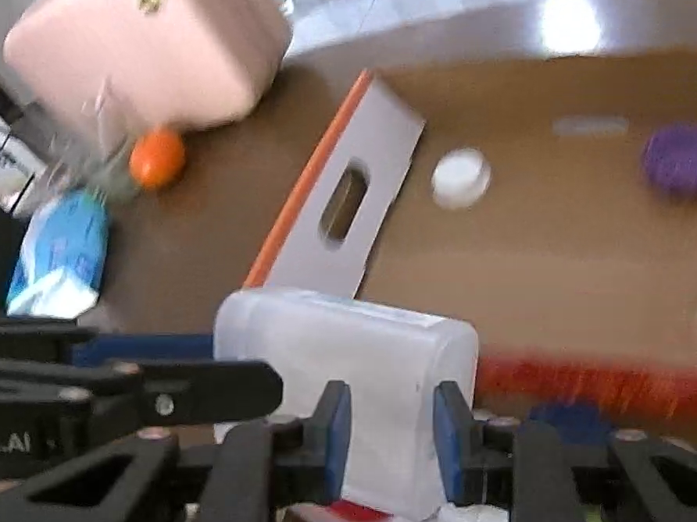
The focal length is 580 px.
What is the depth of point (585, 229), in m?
0.356
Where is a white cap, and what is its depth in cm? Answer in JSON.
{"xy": [463, 175], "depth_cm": 40.6}
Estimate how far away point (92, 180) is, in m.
0.597
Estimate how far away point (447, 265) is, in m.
0.383
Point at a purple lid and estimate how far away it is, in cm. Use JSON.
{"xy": [680, 161], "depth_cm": 33.0}
